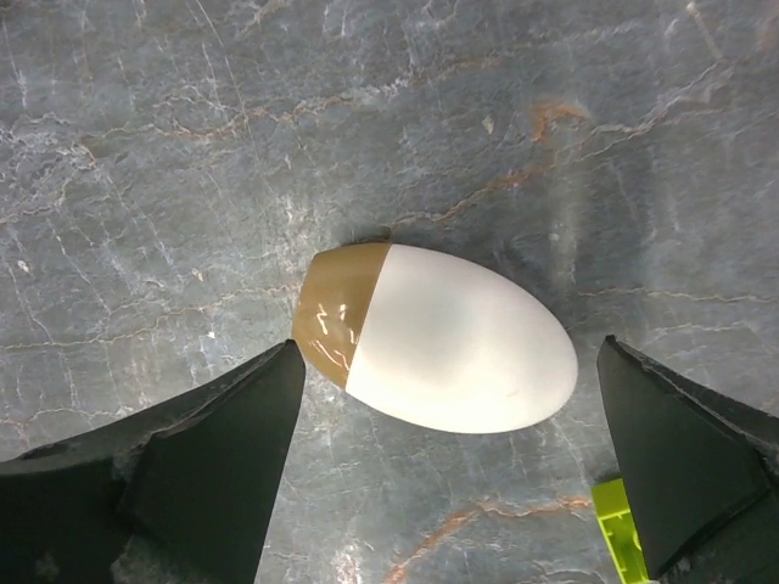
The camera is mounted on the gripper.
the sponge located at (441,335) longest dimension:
9.9cm
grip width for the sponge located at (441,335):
6.1cm
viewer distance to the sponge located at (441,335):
17.2cm
